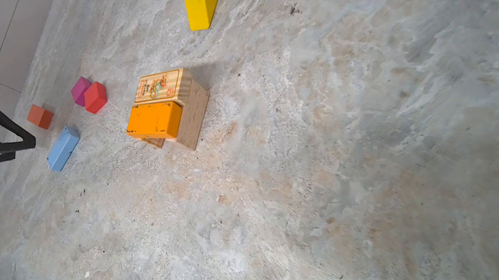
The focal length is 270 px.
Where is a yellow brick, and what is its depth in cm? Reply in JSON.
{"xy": [153, 119], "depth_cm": 25.0}
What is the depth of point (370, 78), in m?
0.196
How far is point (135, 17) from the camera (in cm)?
39.1
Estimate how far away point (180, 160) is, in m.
0.280
